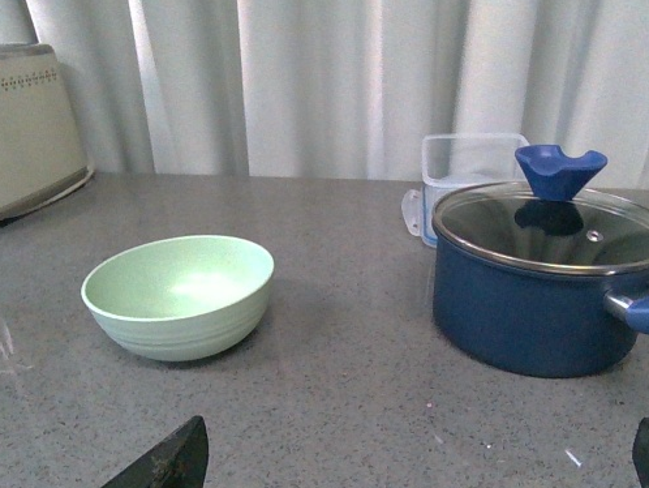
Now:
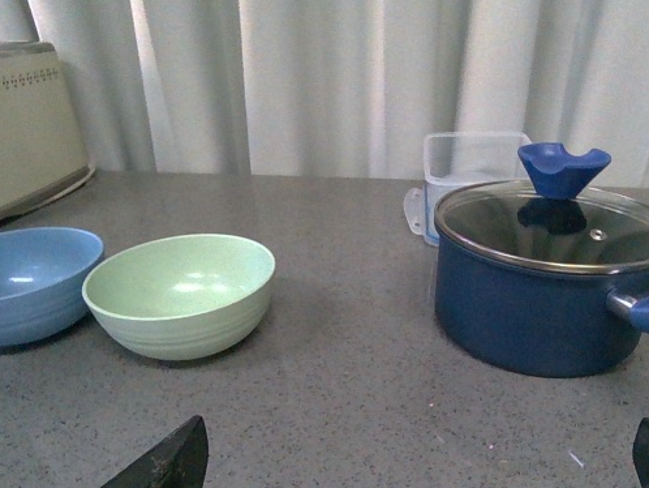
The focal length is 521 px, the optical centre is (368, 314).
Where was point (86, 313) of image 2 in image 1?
[86, 315]
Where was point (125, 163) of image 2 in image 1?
[124, 165]
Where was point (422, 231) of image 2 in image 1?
[420, 232]
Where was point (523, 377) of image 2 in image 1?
[520, 378]
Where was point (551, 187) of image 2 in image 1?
[548, 188]
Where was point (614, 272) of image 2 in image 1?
[610, 272]
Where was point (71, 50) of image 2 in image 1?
[69, 51]
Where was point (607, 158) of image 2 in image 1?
[604, 160]
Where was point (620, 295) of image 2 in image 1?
[617, 296]
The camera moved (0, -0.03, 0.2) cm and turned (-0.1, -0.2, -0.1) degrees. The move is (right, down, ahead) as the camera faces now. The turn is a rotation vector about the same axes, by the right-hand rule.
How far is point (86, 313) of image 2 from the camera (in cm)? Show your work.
In image 1: (86, 315)
Lens distortion: small
Corrected for the turn = (86, 315) rotated by (0.1, 0.2, 0.1) degrees = (88, 314)
Shift in x = 88 - 86 = 2 px, too small to triangulate
Depth by eye: about 42.1 cm
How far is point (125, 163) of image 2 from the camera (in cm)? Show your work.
In image 1: (124, 165)
Lens distortion: small
Corrected for the turn = (124, 165) rotated by (0.1, 0.2, 0.1) degrees = (126, 164)
Shift in x = 126 - 125 = 1 px, too small to triangulate
Depth by eye: about 82.8 cm
